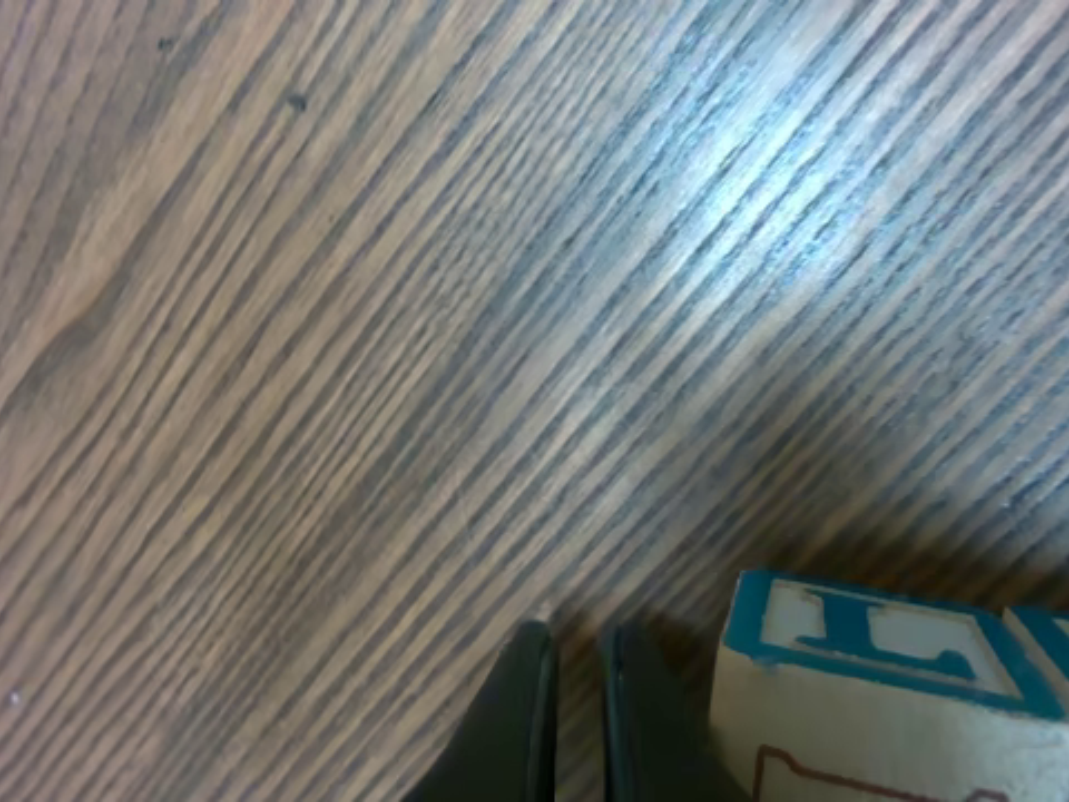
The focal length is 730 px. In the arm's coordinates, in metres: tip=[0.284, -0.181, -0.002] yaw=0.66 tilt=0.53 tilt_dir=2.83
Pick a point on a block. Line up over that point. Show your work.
Block: at (883, 698)
Spot straight below the gripper: (585, 641)
Offset right in the picture ~ 0.037 m
Offset up in the picture ~ 0.008 m (measured parallel to the ground, though from here the point appears below the landing spot)
Picture right, in the arm's axes = (cos(yaw), sin(yaw)) = (cos(0.66), sin(0.66)) = (0.790, 0.613)
Picture up, in the arm's axes = (-sin(yaw), cos(yaw)) = (-0.613, 0.790)
Move = offset right * picture right + offset up * picture up = 0.037 * (0.790, 0.613) + 0.008 * (-0.613, 0.790) = (0.024, 0.029) m
New position = tip + move = (0.284, -0.181) + (0.024, 0.029) = (0.308, -0.152) m
Distance to move = sqrt(0.024**2 + 0.029**2) = 0.038 m
Lined up before moving (within 0.02 m)? 0.038 >= 0.02, so no
